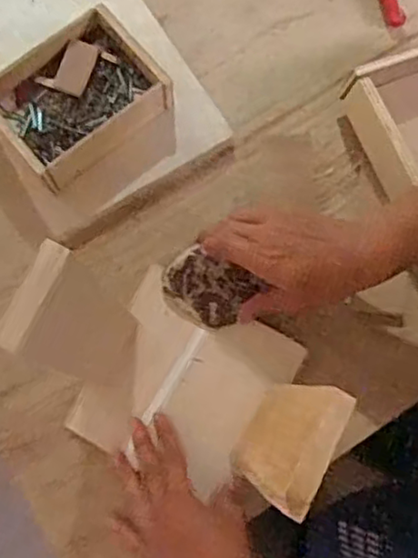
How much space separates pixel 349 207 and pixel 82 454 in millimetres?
325

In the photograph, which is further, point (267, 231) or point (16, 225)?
point (16, 225)

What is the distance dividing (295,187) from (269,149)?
0.153 feet

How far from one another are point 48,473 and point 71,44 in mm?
382

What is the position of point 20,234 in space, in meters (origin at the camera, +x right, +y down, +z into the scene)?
(-0.172, -0.041, 0.602)

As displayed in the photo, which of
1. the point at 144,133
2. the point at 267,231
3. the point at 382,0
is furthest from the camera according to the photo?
the point at 382,0

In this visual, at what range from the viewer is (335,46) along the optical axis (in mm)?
653

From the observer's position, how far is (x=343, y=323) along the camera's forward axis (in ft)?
1.95

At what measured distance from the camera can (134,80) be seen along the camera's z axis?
599 mm

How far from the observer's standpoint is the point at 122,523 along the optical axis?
1.840ft

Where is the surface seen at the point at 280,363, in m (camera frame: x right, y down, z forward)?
(0.063, 0.073, 0.587)

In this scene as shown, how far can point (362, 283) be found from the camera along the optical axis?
53.2 cm

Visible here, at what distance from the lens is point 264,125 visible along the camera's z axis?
0.64m

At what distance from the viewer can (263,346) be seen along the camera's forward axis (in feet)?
1.93

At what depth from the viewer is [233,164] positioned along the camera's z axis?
2.056 ft

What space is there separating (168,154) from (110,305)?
14.8 centimetres

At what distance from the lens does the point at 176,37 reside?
64.7 cm

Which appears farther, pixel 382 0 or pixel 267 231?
pixel 382 0

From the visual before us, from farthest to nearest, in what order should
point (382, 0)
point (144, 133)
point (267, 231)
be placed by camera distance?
point (382, 0) > point (144, 133) > point (267, 231)

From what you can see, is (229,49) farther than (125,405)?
Yes

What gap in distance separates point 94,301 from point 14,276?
7.6 centimetres

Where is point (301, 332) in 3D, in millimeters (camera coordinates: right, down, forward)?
(82, 46, 591)

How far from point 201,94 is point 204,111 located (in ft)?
0.06
